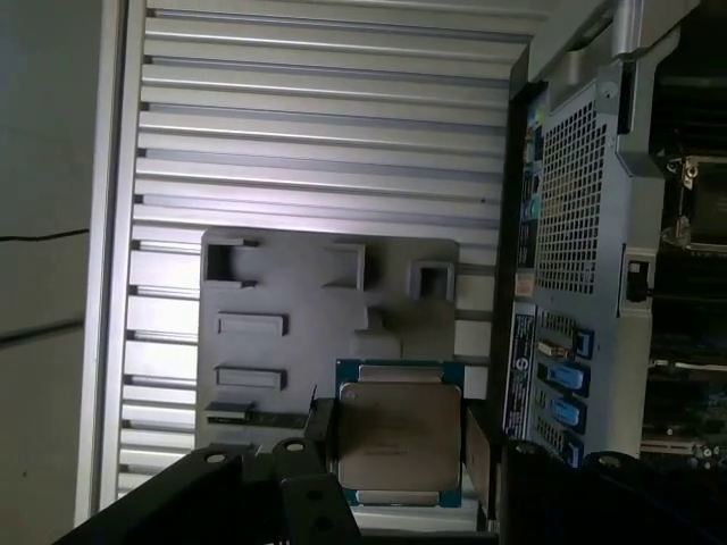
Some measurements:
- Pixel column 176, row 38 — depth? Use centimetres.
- I'd estimate 38.2 centimetres.
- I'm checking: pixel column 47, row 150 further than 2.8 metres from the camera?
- No
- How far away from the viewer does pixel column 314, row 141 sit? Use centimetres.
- Somewhere near 38.3 centimetres.
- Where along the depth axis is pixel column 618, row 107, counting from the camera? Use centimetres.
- 22.5 centimetres or so.
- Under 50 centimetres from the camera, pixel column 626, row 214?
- Yes
